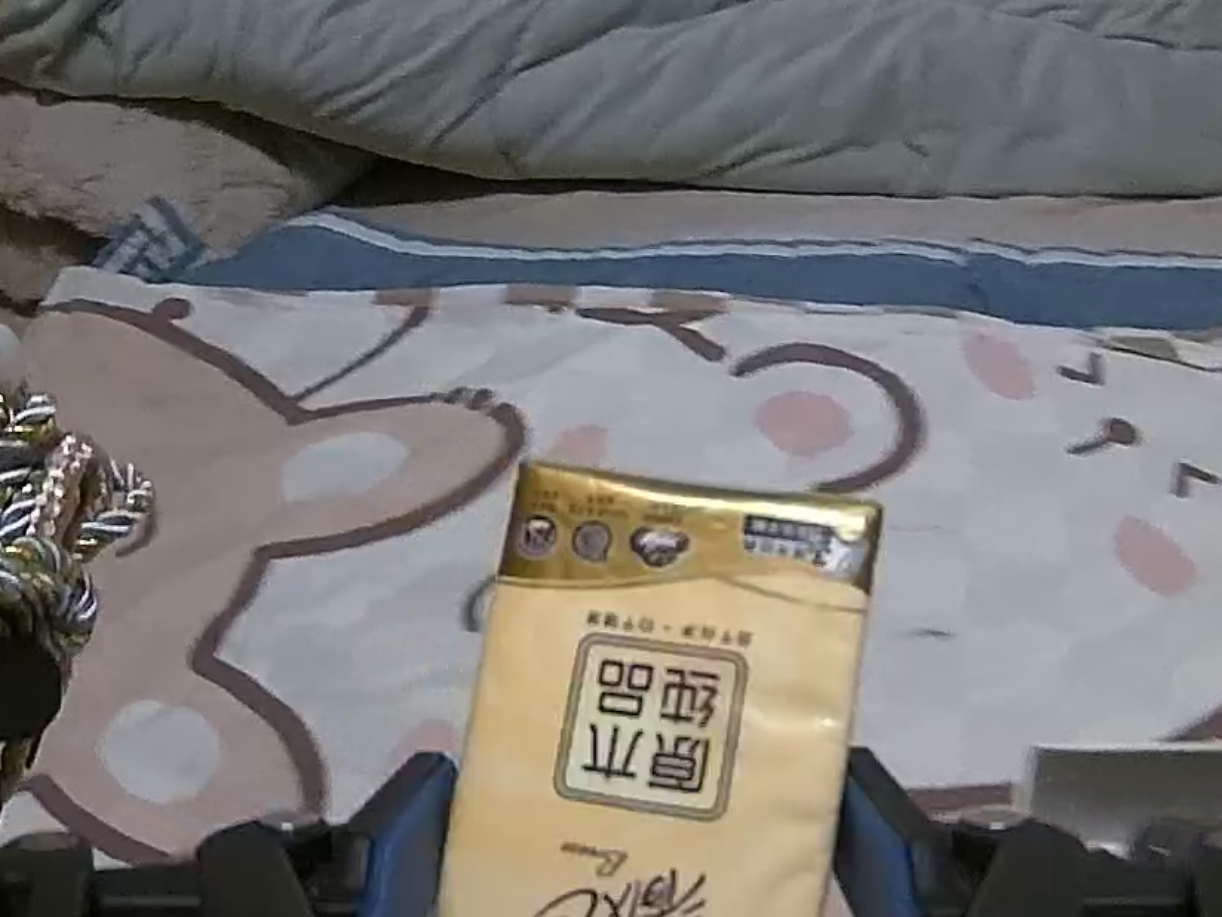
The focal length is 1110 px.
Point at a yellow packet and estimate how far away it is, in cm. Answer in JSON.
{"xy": [645, 806], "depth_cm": 12.3}
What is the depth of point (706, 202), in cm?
70.4
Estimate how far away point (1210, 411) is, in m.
0.474
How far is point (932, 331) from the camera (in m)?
0.531
